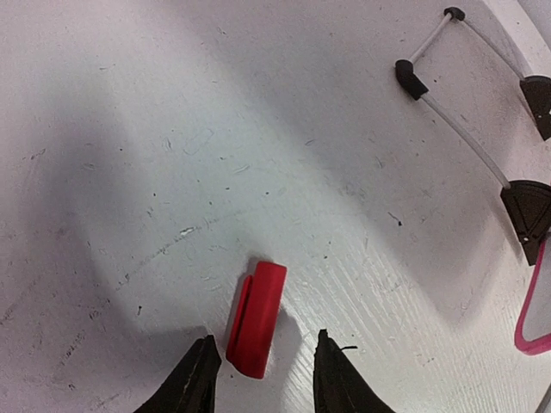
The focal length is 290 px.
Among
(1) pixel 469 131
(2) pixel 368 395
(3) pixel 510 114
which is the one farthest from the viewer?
(3) pixel 510 114

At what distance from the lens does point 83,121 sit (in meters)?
0.100

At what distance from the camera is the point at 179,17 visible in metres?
0.121

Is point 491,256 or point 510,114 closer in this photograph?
point 491,256

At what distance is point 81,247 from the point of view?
0.092 metres

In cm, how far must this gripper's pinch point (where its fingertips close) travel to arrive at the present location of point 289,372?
2.0

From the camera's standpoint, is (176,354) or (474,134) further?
(474,134)

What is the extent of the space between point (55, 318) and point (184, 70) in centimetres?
11.5

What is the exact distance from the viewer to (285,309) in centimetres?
10.7

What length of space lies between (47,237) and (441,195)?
7.30 inches

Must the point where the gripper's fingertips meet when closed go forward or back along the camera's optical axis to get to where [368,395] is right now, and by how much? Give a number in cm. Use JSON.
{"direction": "back", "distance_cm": 3.6}

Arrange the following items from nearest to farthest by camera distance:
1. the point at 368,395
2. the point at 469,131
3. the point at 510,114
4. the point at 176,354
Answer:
the point at 368,395 < the point at 176,354 < the point at 469,131 < the point at 510,114

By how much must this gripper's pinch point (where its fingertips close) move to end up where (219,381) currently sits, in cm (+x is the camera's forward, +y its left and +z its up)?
(0.2, 1.8, -1.6)

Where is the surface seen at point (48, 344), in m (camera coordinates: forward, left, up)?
(0.080, 0.083, -0.054)

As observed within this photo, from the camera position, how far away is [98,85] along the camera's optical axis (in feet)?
0.343

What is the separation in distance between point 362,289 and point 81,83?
151 millimetres

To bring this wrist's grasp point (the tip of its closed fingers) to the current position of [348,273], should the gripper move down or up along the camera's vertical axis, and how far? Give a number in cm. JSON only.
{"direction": "up", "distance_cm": 2.2}

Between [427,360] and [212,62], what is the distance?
0.179m

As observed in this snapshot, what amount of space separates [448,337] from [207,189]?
0.145m

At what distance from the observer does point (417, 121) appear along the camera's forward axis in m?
0.146

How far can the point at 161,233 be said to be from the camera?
10.1cm

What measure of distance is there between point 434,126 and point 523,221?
0.287 ft

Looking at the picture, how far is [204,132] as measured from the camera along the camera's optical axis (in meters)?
0.113

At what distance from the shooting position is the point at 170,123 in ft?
0.360

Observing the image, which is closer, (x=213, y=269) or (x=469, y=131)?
(x=213, y=269)

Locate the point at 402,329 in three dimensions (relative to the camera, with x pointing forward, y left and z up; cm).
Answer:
(11.9, -6.3, -6.0)

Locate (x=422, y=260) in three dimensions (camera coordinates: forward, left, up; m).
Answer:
(0.129, -0.076, -0.029)
